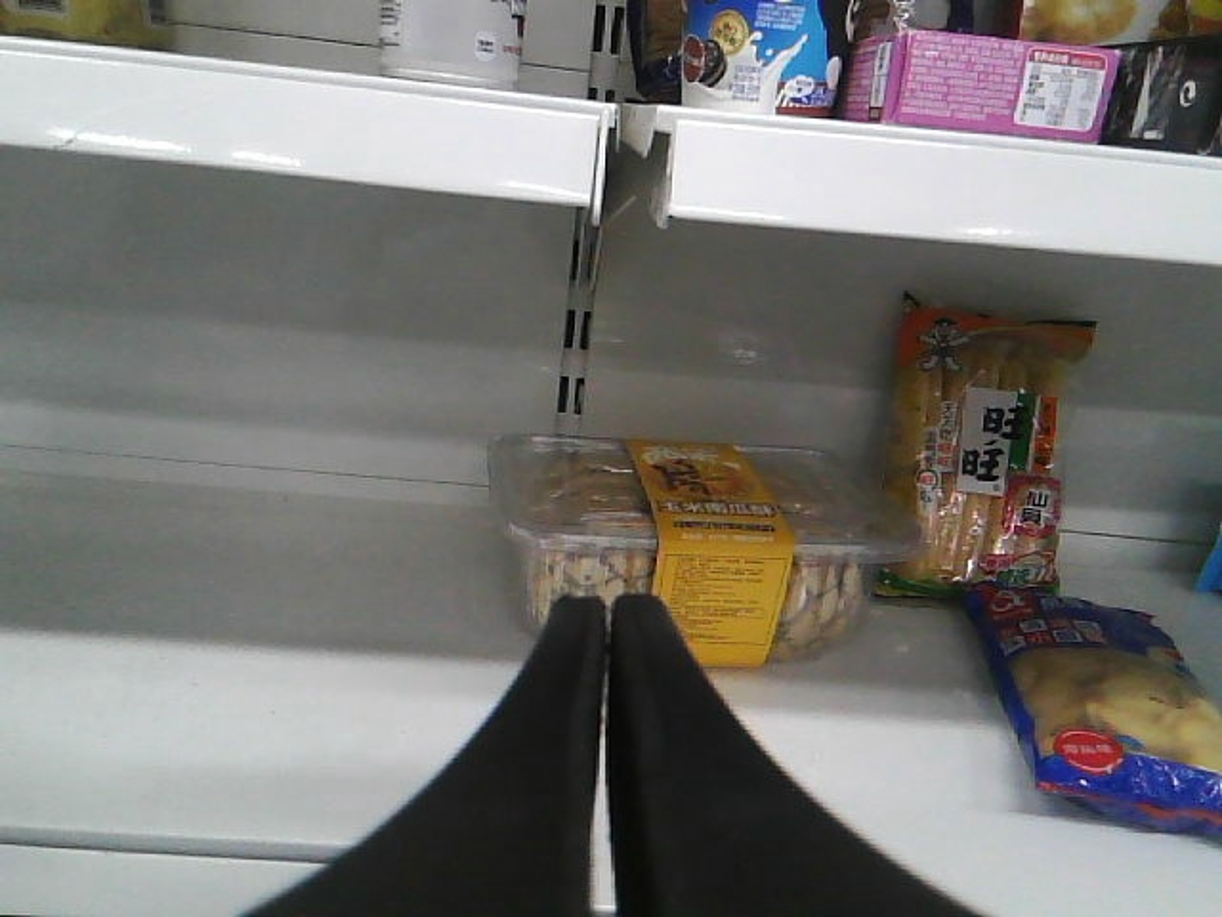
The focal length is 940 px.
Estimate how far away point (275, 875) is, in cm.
39.6
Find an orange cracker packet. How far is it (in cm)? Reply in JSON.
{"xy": [978, 461], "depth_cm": 65.0}
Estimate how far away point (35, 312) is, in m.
0.666
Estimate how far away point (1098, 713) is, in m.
0.486
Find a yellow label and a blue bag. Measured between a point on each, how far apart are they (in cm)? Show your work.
Yellow label: at (669, 545), depth ≈ 50.4 cm
Blue bag: at (1098, 709), depth ≈ 48.8 cm
Gap in the image plane ≈ 23.3 cm
Depth gap = 50.4 − 48.8 = 1.6 cm
Straight-line distance = √(gap in the image plane² + depth gap²) = √(23.3² + 1.6²) = 23.4 cm
